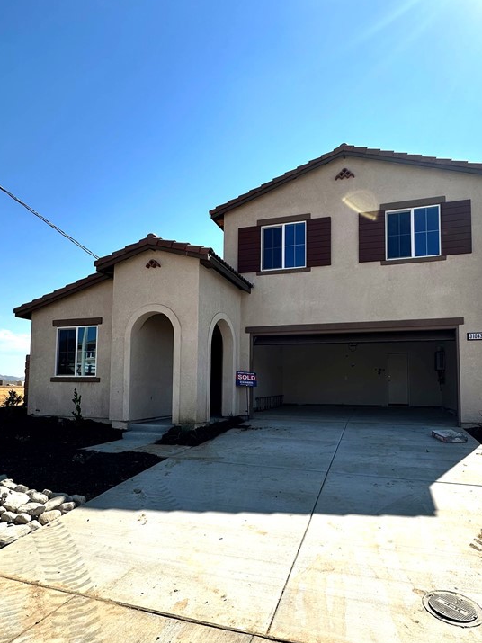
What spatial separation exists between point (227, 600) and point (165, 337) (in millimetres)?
8835

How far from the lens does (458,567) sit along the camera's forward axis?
2.91 meters

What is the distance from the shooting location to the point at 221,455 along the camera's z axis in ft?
21.9

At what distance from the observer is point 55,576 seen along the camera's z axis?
9.85 ft

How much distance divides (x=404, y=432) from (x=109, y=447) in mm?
6736

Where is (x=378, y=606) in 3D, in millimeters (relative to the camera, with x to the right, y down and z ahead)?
(972, 2024, 2445)

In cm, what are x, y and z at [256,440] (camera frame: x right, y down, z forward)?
(35, 258, 800)

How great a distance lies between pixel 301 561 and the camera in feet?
10.2

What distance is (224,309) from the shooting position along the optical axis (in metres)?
10.5

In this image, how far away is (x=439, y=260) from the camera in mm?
10288

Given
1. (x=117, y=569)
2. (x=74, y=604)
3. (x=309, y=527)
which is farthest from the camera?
(x=309, y=527)

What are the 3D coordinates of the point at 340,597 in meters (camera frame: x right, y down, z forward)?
(0.73, 2.04, 2.57)

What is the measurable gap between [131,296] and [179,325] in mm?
1570

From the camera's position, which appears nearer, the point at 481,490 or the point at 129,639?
the point at 129,639

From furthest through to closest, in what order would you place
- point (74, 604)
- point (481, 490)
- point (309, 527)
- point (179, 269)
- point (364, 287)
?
point (364, 287)
point (179, 269)
point (481, 490)
point (309, 527)
point (74, 604)

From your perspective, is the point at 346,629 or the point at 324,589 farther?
the point at 324,589

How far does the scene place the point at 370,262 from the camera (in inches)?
427

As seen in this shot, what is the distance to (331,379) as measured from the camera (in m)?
17.8

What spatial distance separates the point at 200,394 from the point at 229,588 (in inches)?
244

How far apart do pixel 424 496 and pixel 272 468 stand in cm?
225

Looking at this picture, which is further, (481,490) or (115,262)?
(115,262)

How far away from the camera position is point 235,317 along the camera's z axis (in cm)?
1130

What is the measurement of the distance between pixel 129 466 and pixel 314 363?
43.4 feet
